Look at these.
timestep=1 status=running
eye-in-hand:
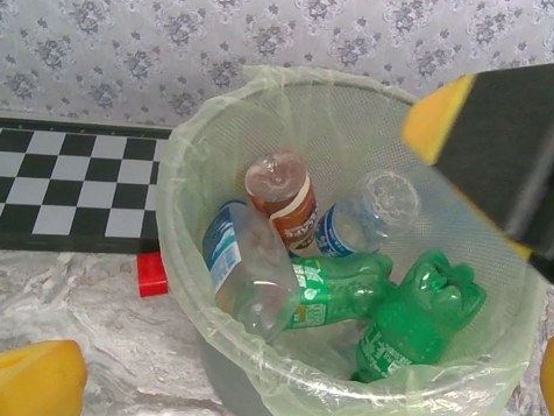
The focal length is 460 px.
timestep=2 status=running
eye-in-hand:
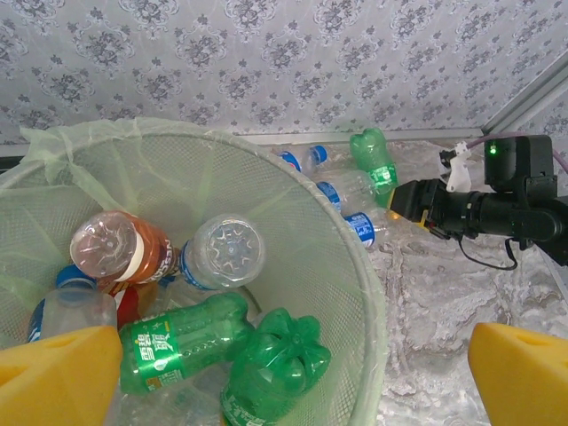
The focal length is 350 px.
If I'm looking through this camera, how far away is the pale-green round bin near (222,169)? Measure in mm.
Roughly 288 mm.

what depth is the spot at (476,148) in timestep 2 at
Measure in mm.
Roughly 745 mm.

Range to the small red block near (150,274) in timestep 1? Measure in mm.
Roughly 552 mm.

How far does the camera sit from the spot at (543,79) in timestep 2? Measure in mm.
Roughly 674 mm.

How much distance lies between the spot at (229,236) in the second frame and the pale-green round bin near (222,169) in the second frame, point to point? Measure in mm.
Roughly 54 mm.

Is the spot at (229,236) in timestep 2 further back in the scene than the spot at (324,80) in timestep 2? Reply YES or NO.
NO.

